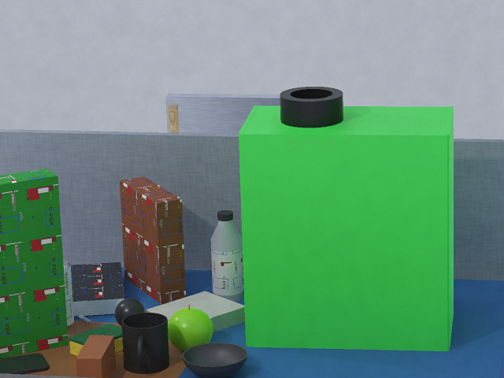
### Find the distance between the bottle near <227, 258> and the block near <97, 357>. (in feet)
1.5 ft

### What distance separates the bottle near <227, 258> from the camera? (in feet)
12.1 ft

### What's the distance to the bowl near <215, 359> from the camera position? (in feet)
11.1 ft

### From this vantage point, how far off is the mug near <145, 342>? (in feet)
11.0 ft

